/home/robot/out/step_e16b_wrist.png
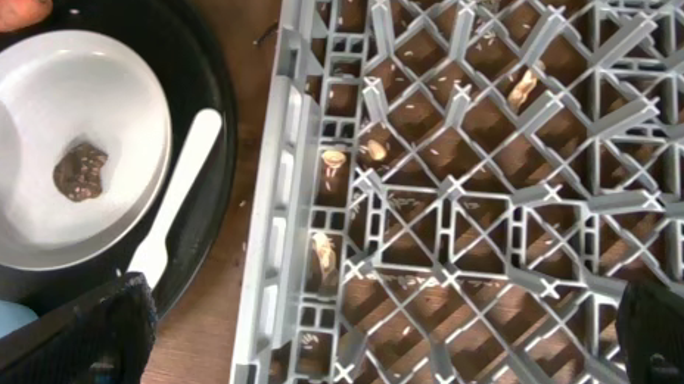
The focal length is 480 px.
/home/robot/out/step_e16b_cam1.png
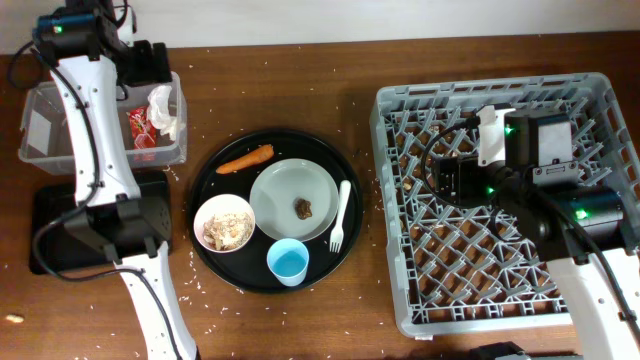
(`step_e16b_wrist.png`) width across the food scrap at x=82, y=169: 4 centimetres
